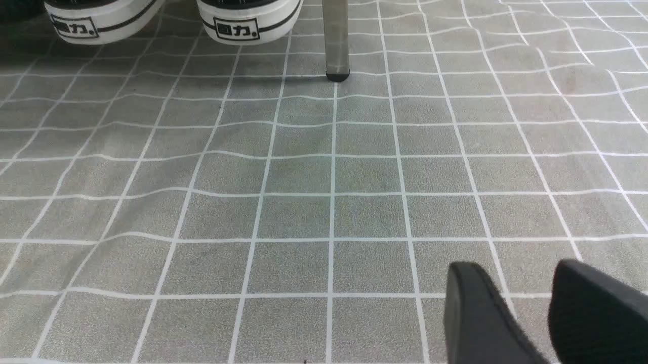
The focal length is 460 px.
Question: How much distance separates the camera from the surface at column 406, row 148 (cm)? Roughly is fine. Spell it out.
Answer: Thirty-four centimetres

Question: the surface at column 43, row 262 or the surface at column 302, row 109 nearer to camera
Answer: The surface at column 43, row 262

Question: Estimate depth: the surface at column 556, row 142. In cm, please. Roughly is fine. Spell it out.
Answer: Thirty-five centimetres

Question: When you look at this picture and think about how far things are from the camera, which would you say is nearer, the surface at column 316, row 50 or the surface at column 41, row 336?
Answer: The surface at column 41, row 336

